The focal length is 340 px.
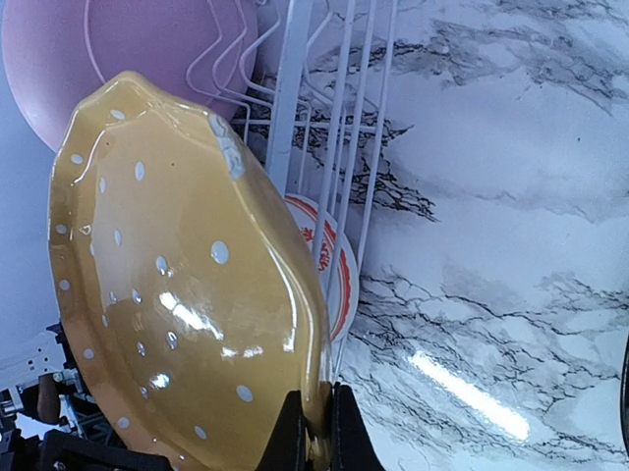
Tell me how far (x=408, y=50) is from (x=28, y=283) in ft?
2.443

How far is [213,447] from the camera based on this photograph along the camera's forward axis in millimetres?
127

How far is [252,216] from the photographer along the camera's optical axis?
0.077 m

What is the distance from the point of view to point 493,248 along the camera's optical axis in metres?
0.168

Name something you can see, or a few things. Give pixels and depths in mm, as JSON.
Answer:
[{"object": "pink plate", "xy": [60, 58], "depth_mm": 135}, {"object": "floral red plate", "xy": [345, 286], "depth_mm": 189}]

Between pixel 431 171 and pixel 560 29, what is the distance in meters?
0.116

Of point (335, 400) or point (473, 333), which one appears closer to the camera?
point (335, 400)

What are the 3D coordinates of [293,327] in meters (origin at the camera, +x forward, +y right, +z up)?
(0.086, -0.004, -0.025)

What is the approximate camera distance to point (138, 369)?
15.1 centimetres

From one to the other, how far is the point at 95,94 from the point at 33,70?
7.3 centimetres

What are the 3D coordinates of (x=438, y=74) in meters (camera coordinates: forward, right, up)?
(0.175, 0.078, 0.094)

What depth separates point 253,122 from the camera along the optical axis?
27.3 centimetres

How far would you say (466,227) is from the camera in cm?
17.7

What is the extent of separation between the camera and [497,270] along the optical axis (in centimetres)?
16.7

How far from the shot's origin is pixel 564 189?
0.455 feet

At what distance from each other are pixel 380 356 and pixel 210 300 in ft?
0.513

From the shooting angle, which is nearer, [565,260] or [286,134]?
[286,134]

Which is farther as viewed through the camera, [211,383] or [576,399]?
[576,399]
